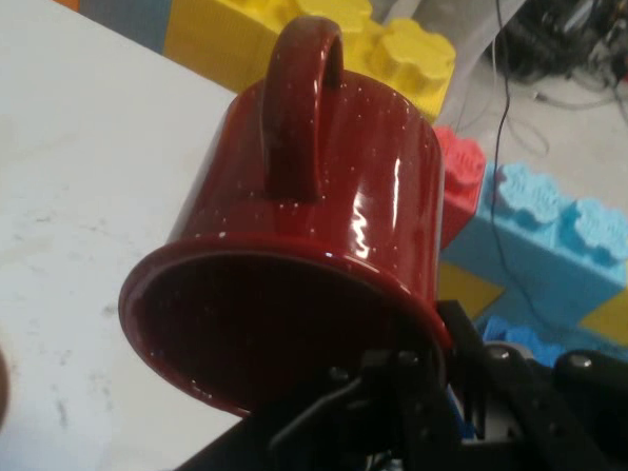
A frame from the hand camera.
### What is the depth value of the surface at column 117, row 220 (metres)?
Approximately 0.586 metres

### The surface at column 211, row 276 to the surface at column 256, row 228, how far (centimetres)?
Approximately 7.1 centimetres

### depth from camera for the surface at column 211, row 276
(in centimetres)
Approximately 20.8 centimetres

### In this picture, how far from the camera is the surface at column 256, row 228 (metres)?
Approximately 0.141 metres

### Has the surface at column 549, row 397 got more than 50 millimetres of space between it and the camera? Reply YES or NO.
YES

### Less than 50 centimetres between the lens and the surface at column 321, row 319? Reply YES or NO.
YES

